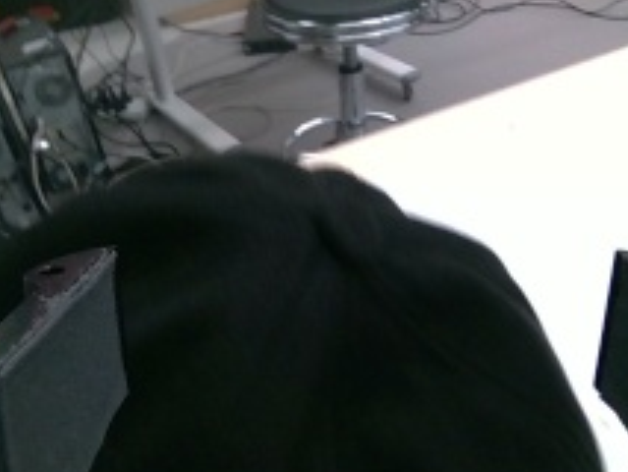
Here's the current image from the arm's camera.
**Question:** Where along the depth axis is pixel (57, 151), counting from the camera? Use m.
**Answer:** I'd estimate 1.488 metres.

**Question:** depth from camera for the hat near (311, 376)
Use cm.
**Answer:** Depth: 14.8 centimetres.

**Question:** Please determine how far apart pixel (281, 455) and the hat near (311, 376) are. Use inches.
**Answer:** 0.7 inches

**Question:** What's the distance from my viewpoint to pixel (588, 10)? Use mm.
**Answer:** About 2202 millimetres.

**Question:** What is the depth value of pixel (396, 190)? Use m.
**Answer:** It's 0.378 metres away.

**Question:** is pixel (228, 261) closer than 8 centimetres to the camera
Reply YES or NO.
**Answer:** NO

